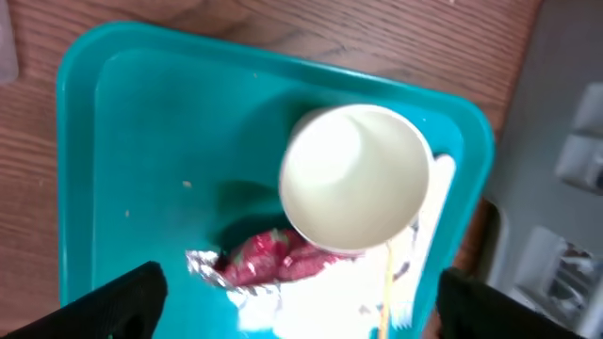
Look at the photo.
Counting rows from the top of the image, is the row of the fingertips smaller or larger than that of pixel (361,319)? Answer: Smaller
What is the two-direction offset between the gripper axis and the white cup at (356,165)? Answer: Right: 1.5 inches, then down: 0.8 inches
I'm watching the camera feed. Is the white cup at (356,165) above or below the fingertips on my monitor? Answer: Above
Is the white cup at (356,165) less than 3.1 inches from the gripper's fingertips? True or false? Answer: False
